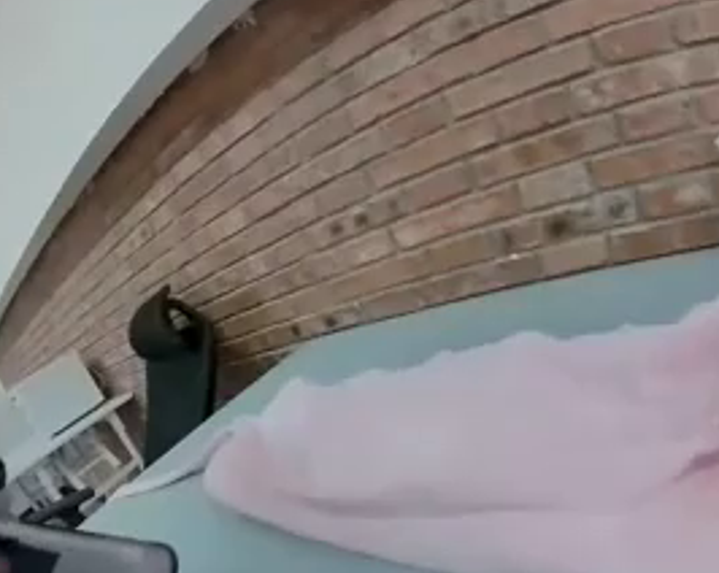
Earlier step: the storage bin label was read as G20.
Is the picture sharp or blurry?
The picture is somewhat blurry and soft, with little fine detail.
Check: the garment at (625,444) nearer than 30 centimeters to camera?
Yes.
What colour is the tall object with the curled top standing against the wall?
Very dark green or black
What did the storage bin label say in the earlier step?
G20
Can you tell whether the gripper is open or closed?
No, too little of the gripper is clearly visible to tell whether it is open or closed.
